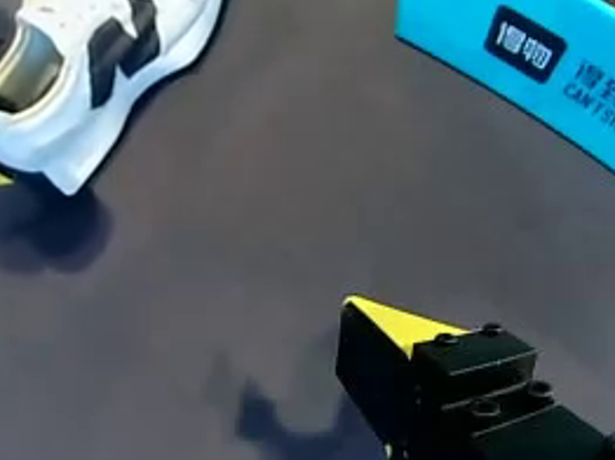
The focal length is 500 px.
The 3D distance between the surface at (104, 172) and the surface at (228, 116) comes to 115 mm.
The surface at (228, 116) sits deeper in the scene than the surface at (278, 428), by 59 mm.
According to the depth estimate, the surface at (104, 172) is 385 mm from the camera.
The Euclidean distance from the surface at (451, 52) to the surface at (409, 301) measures 194 mm.
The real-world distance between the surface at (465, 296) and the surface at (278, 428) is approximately 158 mm.
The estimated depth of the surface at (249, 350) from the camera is 346 mm.
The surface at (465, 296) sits 348 mm from the camera.
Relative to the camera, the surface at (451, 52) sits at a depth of 372 mm.
